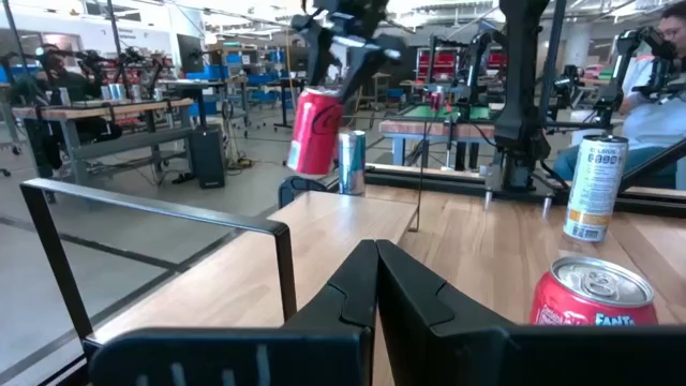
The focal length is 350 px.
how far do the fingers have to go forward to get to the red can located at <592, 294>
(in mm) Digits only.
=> 78
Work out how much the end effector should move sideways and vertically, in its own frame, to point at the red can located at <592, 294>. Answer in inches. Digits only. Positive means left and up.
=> [-5.4, -2.8]
